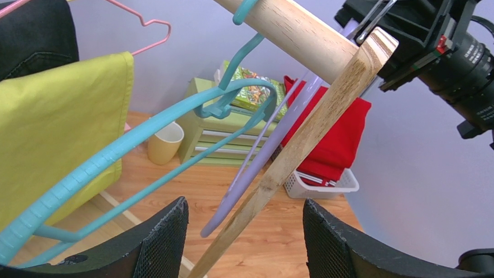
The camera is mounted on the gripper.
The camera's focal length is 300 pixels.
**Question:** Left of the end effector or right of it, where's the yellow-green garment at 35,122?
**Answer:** left

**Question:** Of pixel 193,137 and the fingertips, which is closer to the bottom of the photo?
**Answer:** the fingertips

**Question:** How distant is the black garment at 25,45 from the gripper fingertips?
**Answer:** 14.9in

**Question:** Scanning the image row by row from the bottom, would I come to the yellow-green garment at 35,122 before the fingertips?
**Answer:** no

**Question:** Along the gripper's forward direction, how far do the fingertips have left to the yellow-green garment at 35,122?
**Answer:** 6.4in

